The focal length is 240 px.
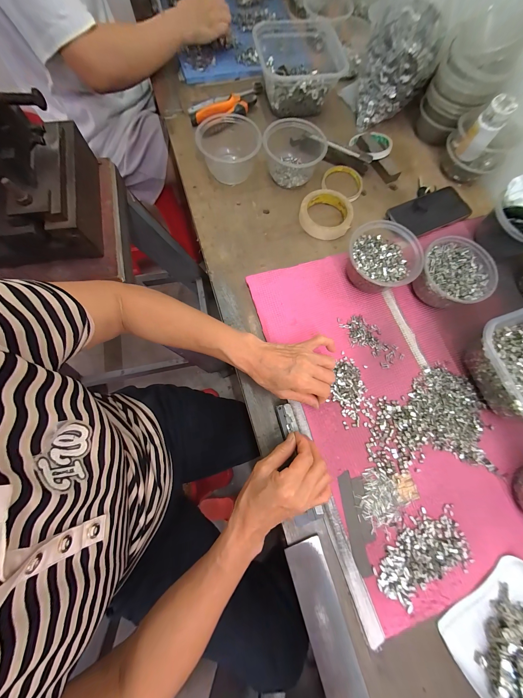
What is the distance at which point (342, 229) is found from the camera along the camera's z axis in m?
0.44

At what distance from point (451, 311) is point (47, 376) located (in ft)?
1.86

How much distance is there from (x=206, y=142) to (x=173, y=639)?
0.77m

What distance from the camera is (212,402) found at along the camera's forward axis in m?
0.60

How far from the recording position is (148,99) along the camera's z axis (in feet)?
2.20

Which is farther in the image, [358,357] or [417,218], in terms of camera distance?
[417,218]

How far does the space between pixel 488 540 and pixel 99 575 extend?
1.566 ft

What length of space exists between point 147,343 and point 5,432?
983 mm

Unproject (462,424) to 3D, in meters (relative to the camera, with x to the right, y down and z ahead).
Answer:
(0.302, 0.114, 0.355)

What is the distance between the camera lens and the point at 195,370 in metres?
1.07

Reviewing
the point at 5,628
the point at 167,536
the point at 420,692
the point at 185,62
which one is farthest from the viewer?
the point at 185,62

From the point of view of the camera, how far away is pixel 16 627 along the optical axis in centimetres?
16.2

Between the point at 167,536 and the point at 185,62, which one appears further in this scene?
the point at 185,62

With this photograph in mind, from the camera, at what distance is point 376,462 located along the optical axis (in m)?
0.34

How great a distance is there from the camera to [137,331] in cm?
34.0

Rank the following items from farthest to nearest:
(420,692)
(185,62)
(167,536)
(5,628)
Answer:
(185,62)
(167,536)
(420,692)
(5,628)

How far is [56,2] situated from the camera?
40.9 centimetres

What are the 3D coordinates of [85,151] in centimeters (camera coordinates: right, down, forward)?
(-33.1, -37.1, 45.0)

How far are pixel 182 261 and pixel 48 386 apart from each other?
0.75 m

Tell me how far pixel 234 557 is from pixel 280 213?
1.762ft

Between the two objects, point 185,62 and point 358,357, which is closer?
point 358,357

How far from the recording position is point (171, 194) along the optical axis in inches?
41.29

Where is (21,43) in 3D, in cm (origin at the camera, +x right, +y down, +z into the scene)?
(-47.2, -59.9, 47.3)
